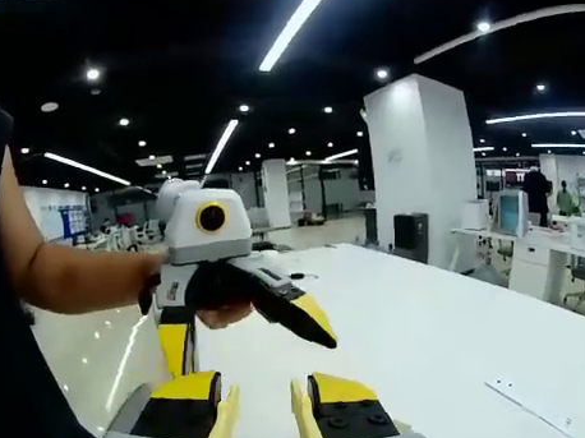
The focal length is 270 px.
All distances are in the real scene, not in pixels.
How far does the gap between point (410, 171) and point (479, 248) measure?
121.5 cm

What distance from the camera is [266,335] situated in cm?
77.5

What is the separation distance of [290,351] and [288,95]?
3.765 metres

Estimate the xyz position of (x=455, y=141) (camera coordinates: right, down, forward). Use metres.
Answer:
(1.986, -1.006, 2.774)

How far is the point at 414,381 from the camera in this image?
1.578ft

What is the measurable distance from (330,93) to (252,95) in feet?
3.737

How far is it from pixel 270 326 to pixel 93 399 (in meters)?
1.657

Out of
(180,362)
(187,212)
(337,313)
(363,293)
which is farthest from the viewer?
(363,293)

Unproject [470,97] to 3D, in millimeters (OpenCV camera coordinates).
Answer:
(2919, -2071, 3379)

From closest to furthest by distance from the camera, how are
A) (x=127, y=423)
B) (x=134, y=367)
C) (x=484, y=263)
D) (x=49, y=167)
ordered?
(x=127, y=423), (x=134, y=367), (x=484, y=263), (x=49, y=167)

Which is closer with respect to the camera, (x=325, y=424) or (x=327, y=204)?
(x=325, y=424)

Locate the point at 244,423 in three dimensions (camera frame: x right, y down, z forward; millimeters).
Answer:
(-84, 387, 402)

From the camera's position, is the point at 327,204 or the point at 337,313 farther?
the point at 327,204

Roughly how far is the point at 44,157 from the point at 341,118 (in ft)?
18.698

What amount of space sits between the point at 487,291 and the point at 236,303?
1.102m

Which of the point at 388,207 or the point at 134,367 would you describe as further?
the point at 388,207

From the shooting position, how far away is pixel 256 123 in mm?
4656

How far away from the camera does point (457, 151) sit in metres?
2.792

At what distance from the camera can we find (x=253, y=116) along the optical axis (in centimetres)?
438.1

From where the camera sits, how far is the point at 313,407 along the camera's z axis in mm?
73

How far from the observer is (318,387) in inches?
3.24

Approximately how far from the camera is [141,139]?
171.90 inches

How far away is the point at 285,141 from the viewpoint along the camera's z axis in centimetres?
553.9
